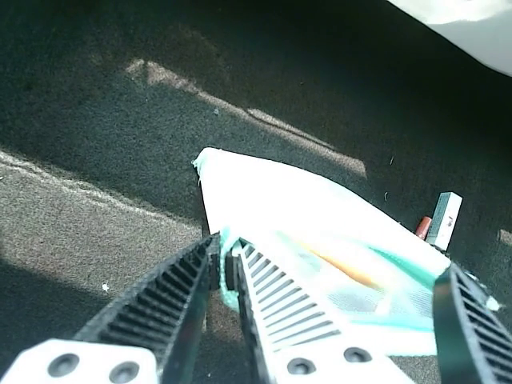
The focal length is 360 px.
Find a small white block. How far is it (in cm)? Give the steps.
Location: (446, 218)
Edge pixels: (433, 217), (454, 224)
Apparent size = √((454 - 433)² + (224 - 217)²) = 22 px
Physical size ≈ 2.2 cm
Distance from the camera = focal length · physical size / apparent size = 360 · 2.2 / 22 = 36.0 cm
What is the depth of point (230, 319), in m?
0.30
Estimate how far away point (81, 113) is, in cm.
29.4
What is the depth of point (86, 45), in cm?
29.9
